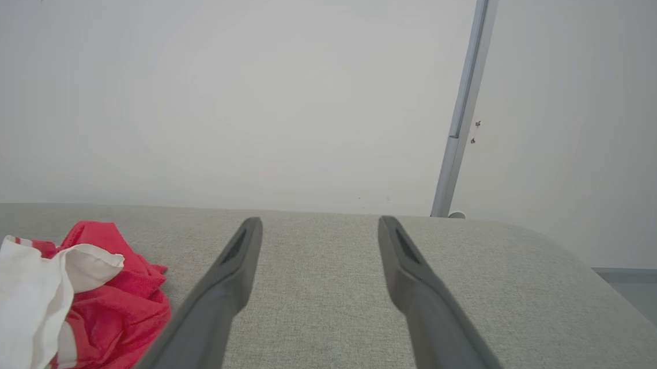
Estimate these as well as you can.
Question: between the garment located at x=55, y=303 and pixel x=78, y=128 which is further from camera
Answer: pixel x=78, y=128

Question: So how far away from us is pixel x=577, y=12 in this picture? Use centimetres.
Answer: approximately 56.3 centimetres

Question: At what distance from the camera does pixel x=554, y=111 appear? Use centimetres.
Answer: approximately 64.5 centimetres

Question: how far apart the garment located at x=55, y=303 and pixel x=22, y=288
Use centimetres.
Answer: approximately 3.9 centimetres

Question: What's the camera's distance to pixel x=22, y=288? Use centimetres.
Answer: approximately 17.6 centimetres

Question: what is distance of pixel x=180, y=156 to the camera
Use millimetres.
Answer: approximately 595 millimetres

